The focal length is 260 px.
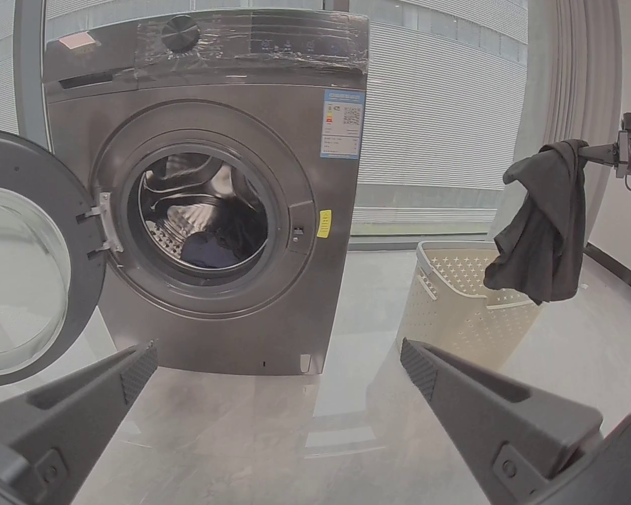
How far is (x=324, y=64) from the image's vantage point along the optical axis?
0.326 meters

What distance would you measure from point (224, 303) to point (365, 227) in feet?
3.306

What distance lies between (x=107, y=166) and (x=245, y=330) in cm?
46.0

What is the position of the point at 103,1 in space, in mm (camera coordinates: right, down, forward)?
(-922, -1111, 581)

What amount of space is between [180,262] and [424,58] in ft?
4.292

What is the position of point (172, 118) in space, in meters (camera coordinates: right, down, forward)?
(-0.229, -0.215, 0.345)

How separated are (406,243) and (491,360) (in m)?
0.823

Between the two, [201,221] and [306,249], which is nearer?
[306,249]

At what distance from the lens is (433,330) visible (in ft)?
2.093

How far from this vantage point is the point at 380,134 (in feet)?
3.755

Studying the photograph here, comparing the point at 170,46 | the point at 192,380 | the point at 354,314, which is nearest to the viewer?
the point at 170,46

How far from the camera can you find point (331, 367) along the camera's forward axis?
2.504 ft

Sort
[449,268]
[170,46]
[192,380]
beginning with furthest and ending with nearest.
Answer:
[449,268] → [192,380] → [170,46]

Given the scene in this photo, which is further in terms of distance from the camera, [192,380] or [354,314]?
[354,314]

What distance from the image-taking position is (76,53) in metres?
0.238

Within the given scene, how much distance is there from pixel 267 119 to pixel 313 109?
0.074 meters

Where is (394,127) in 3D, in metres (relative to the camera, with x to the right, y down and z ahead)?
(0.390, -0.578, 1.136)

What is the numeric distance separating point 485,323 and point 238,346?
60.3 centimetres

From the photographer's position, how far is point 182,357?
626 mm

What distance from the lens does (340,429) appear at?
59.7 cm

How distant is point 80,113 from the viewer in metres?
0.298

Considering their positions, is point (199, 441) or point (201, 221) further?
point (201, 221)

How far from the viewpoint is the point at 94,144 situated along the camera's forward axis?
0.333 meters
